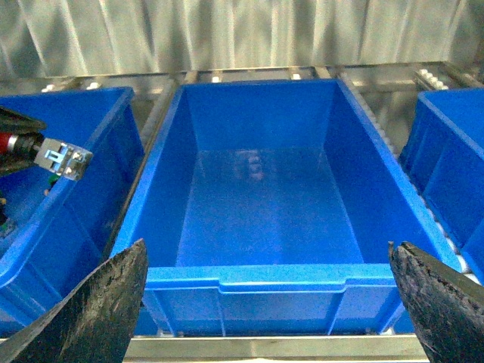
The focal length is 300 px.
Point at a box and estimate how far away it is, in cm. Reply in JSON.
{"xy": [283, 286], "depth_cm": 29.6}
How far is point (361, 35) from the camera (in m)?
0.970
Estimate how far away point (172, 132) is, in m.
0.554
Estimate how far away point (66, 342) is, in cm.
6.3
